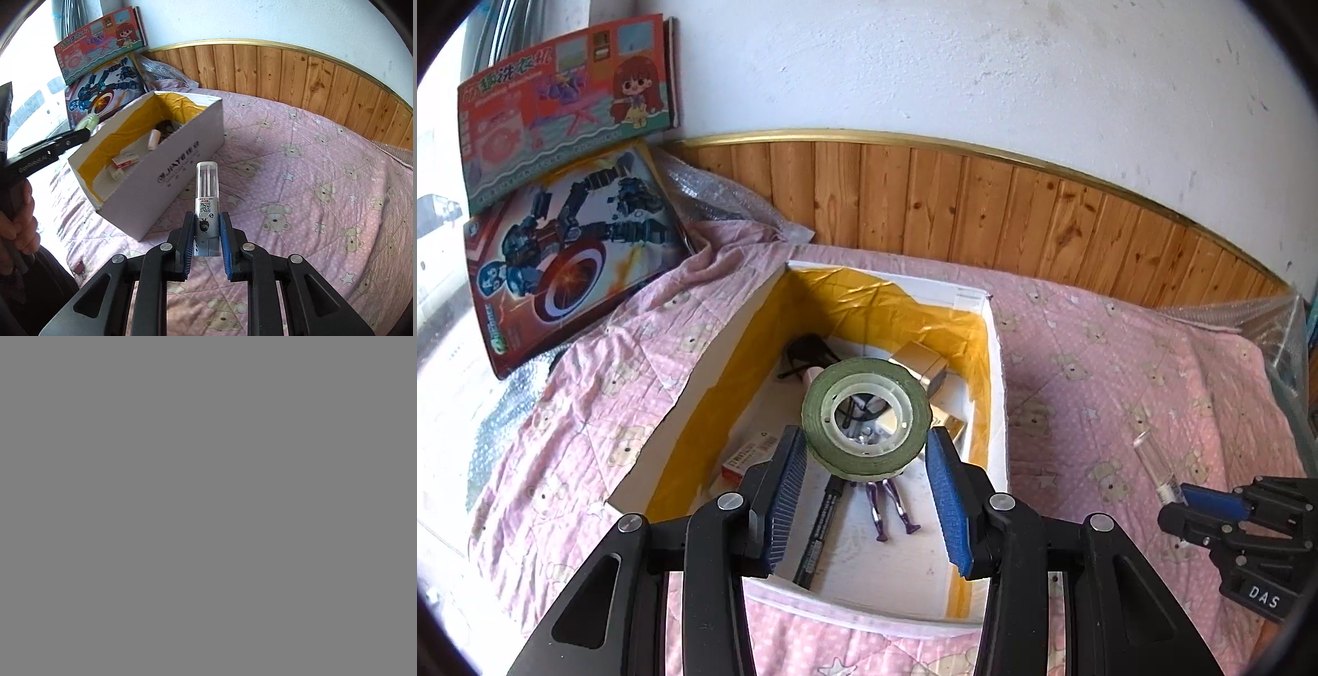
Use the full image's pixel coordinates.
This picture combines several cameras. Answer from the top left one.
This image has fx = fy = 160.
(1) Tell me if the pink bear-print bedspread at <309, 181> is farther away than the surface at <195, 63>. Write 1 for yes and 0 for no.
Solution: 0
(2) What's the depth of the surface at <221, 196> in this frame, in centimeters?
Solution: It's about 29.5 cm away.
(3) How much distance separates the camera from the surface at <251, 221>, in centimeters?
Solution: It's roughly 25.8 cm from the lens.
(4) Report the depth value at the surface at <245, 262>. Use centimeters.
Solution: 7.0 cm from the camera.
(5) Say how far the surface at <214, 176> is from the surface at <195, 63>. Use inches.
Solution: Looks like 26.4 in.
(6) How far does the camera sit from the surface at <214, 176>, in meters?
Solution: About 0.138 m from the camera.
